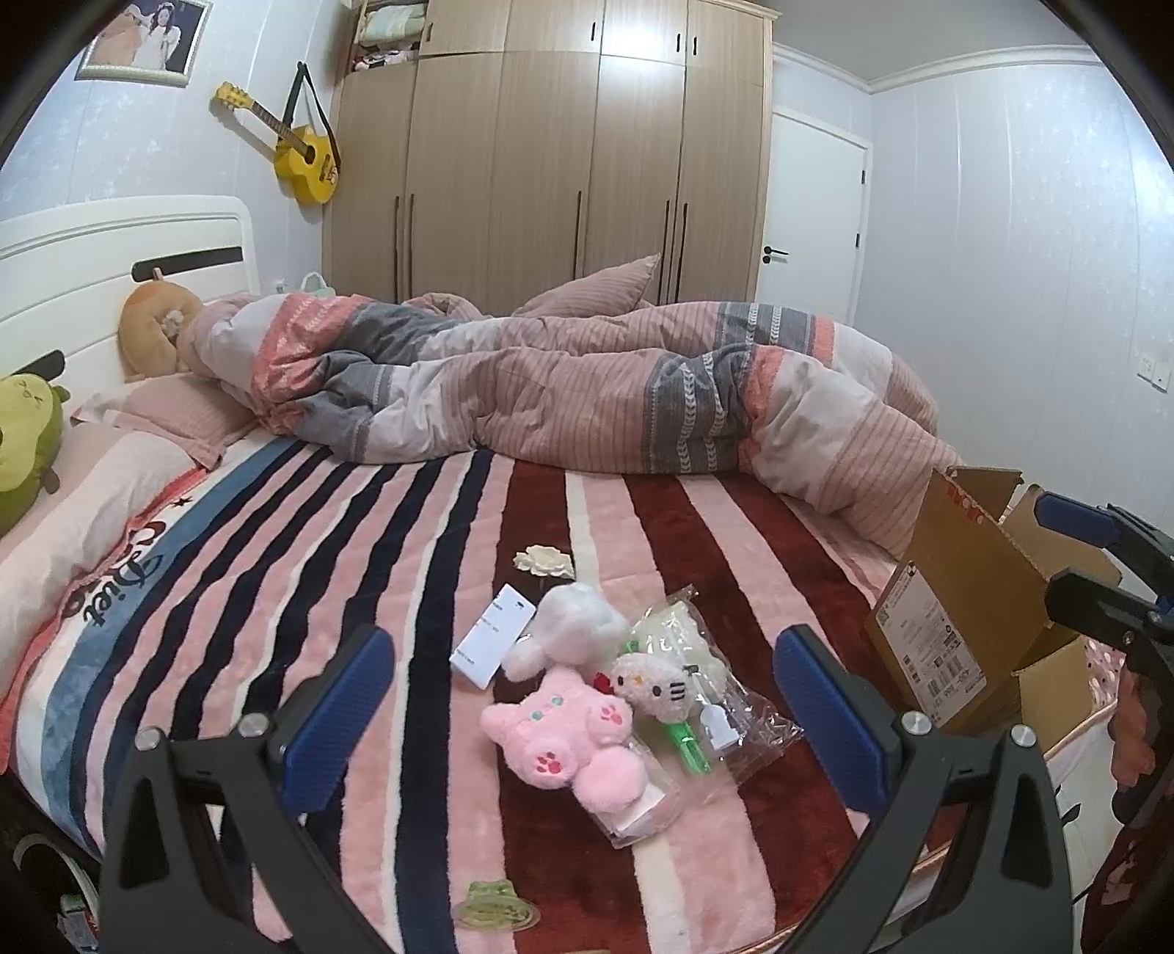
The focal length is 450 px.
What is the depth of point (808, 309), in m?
2.55
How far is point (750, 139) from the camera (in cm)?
157.0
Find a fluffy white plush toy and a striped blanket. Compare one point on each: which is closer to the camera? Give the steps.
Fluffy white plush toy: at (577, 627), depth ≈ 27.2 cm
Striped blanket: at (230, 597), depth ≈ 34.0 cm
Depths: 27.2 < 34.0
Answer: fluffy white plush toy
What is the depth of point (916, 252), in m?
1.84
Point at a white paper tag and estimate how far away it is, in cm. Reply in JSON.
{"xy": [478, 657], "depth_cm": 31.1}
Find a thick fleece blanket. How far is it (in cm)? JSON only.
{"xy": [792, 398], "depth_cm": 51.0}
